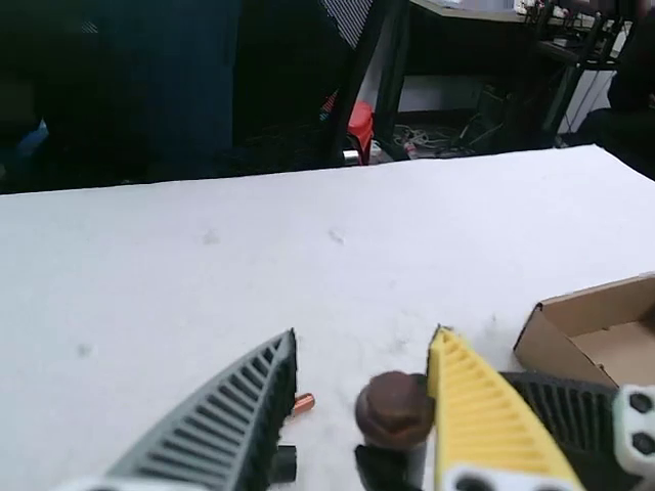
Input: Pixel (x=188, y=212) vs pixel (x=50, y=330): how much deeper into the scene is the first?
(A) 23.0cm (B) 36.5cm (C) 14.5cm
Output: (C) 14.5cm
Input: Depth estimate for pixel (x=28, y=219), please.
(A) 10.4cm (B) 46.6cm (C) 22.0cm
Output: (B) 46.6cm
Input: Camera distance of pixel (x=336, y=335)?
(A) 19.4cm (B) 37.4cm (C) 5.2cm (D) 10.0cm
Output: (B) 37.4cm
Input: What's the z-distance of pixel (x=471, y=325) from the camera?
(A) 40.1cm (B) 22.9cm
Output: (A) 40.1cm
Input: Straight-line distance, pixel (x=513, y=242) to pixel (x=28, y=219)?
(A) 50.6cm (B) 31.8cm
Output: (A) 50.6cm
